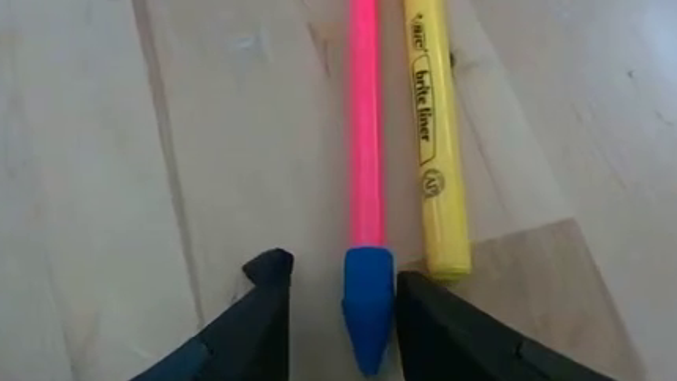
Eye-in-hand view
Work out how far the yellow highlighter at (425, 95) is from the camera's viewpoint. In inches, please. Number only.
4.9
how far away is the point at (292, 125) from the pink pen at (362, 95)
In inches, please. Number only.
0.7
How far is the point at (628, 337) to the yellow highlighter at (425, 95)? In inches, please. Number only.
2.8
